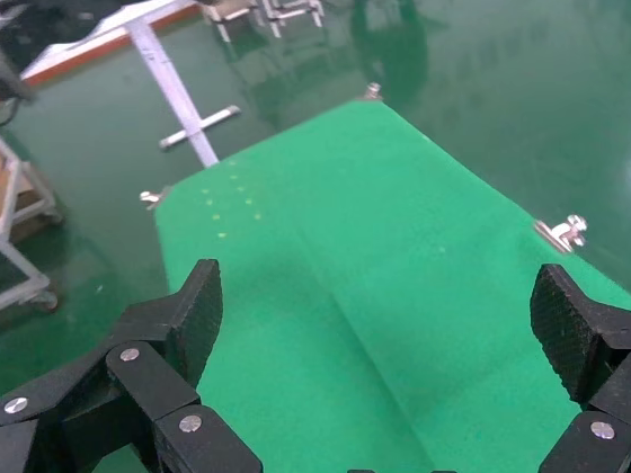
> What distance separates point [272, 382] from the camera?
Maybe 712 millimeters.
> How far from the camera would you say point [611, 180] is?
Somewhere near 1858 millimeters.
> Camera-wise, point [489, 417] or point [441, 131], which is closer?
It's point [489, 417].
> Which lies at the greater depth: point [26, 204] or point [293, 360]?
Point [26, 204] is further away.
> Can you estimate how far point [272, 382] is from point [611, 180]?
The distance is about 1735 millimeters.
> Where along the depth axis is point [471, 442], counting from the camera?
It's roughly 554 millimeters from the lens.
